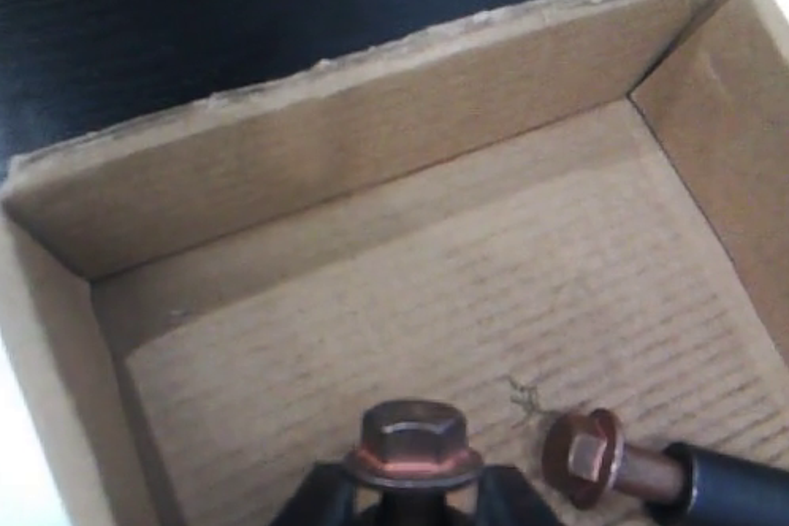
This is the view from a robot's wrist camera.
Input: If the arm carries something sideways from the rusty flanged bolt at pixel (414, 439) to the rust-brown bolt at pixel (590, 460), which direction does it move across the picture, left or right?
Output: right
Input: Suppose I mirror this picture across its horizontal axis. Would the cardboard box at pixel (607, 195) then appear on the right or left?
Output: right
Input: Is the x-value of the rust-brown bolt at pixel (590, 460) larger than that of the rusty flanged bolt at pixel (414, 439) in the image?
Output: yes
